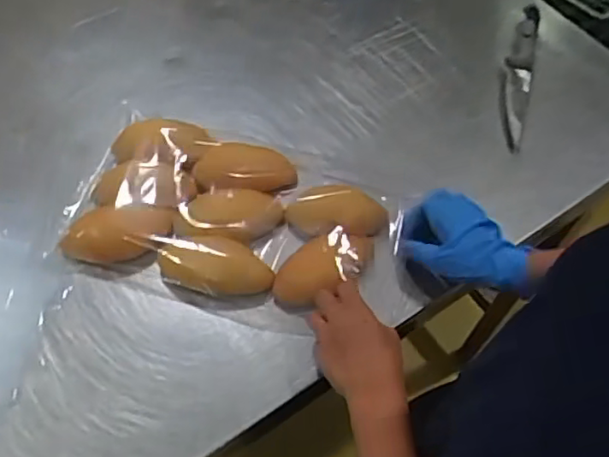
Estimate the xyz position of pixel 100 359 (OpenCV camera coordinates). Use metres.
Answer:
(-0.202, 0.129, 0.606)

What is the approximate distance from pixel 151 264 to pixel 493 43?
0.547 metres

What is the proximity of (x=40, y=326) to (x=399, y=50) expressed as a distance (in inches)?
22.36

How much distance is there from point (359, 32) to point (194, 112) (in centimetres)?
26.6

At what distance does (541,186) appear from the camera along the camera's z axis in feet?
2.384

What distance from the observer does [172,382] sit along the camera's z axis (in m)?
0.599

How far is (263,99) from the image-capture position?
0.792 metres

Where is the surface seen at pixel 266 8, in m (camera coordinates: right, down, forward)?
(-0.055, -0.316, 0.876)

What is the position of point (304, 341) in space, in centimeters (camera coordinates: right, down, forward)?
(0.0, 11.3, 61.0)

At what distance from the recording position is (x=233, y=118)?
0.775 metres

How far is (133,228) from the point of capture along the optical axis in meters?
0.667

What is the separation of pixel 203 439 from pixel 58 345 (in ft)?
0.578

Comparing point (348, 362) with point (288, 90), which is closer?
point (348, 362)

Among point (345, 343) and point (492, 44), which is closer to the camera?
point (345, 343)

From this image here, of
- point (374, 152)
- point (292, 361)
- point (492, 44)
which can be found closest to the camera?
point (292, 361)

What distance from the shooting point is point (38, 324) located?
2.021 ft

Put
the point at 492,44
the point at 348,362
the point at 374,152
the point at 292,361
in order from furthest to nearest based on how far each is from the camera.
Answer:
the point at 492,44 > the point at 374,152 > the point at 292,361 > the point at 348,362

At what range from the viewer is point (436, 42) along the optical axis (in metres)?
0.846

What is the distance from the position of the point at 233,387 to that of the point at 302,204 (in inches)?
7.97

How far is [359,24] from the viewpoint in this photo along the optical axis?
0.865 meters

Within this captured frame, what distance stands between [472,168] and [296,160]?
0.703ft

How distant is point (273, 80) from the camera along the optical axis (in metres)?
0.810

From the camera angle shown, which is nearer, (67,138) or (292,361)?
(292,361)
